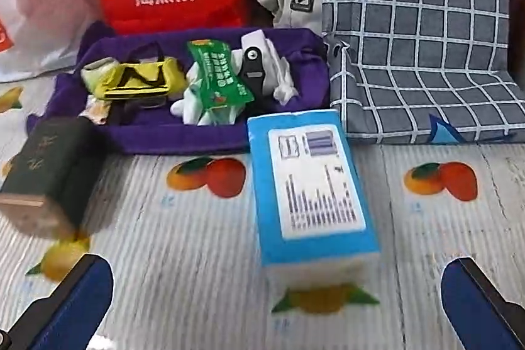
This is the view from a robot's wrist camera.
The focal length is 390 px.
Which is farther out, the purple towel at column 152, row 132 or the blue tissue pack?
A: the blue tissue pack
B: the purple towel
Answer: B: the purple towel
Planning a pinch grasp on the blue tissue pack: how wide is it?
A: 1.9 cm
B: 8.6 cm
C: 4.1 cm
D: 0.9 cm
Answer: B: 8.6 cm
